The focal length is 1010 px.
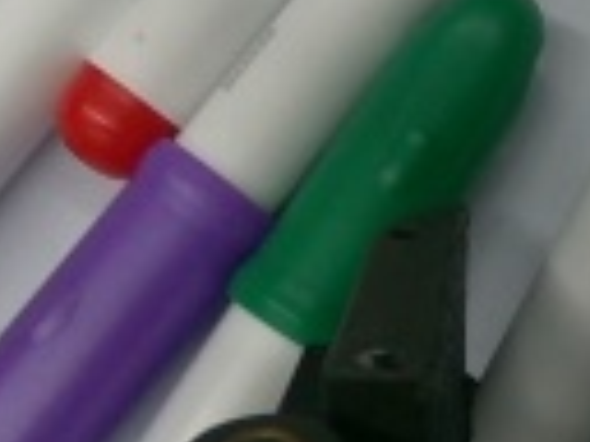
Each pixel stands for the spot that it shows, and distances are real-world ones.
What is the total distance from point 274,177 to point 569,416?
4.2cm

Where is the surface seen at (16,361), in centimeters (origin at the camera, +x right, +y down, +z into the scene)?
(-2.9, 1.5, 11.6)

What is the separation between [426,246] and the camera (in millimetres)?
86

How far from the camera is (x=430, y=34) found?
0.11 meters

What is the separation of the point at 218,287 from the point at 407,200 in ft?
0.08

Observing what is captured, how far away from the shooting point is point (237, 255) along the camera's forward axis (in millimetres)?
116

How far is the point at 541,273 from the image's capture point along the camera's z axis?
0.11 metres

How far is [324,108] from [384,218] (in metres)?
0.02

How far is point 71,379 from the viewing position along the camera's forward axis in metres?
0.12

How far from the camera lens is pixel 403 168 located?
110 millimetres

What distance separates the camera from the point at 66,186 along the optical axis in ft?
0.45

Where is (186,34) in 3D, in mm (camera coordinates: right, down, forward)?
(-12, -22, 122)

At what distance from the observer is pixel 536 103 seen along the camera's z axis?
0.12 m

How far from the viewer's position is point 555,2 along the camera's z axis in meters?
0.12

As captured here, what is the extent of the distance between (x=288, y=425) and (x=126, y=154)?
62 millimetres

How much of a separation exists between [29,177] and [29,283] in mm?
14

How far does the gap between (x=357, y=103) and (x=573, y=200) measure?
2.9 centimetres

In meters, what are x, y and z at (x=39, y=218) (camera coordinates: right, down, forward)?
(-0.031, 0.000, 0.136)
